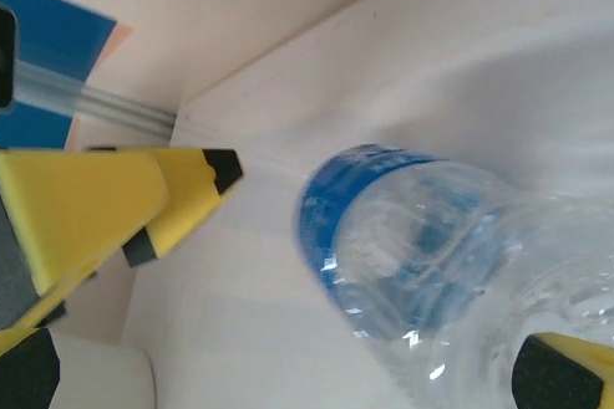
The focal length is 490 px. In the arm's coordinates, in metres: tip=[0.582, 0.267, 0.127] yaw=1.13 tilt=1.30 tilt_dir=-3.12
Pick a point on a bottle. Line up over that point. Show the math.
Bottle: pixel (447, 265)
Going straight down, the gripper lands at: (600, 401)
Offset right in the picture ≈ -0.018 m
Offset up in the picture ≈ 0.041 m
Picture right, in the arm's axes = (cos(yaw), sin(yaw)) = (cos(1.13), sin(1.13)) = (0.427, 0.904)
Picture up, in the arm's axes = (-sin(yaw), cos(yaw)) = (-0.904, 0.427)
Move = offset right × picture right + offset up × picture up = -0.018 × (0.427, 0.904) + 0.041 × (-0.904, 0.427) = (-0.045, 0.001) m
Goal = tip + move = (0.582, 0.267) + (-0.045, 0.001) = (0.537, 0.268) m
Length of the move = √((-0.045)² + 0.001²) = 0.045 m
Lined up before the move (within 0.02 m)? 0.045 ≥ 0.02, so no
